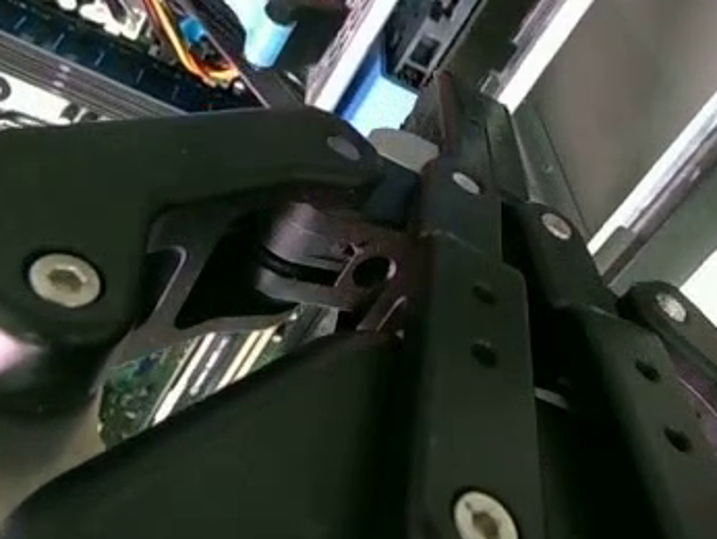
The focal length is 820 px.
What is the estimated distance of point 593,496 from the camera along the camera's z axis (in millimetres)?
85

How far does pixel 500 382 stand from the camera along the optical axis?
82mm

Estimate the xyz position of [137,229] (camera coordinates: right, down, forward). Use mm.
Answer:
(-22, -4, 81)

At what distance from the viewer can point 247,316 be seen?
11.0 cm

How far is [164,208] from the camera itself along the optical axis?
0.087m

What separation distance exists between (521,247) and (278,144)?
4.0cm

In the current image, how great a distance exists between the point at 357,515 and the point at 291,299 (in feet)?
0.149

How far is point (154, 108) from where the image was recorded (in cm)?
32.5

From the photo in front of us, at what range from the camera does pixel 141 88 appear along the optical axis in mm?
319

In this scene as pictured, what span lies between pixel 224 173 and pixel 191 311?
0.020 metres

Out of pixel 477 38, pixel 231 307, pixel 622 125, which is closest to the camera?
pixel 231 307

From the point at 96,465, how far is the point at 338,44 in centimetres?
17.6

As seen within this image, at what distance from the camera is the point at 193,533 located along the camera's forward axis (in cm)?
6.3

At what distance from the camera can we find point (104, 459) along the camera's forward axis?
67 millimetres

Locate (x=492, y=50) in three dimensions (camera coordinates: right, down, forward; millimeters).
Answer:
(33, -54, 195)

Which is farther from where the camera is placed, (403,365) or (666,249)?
(666,249)

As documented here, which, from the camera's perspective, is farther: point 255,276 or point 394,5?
point 394,5

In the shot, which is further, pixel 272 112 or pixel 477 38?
pixel 477 38

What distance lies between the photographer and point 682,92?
0.778 ft

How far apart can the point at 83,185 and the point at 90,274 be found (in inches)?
0.51

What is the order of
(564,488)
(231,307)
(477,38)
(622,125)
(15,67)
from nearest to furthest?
(564,488) < (231,307) < (477,38) < (622,125) < (15,67)

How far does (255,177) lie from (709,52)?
0.599 ft

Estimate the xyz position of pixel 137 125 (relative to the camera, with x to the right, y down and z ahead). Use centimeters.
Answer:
(-2.6, -1.7, 9.5)
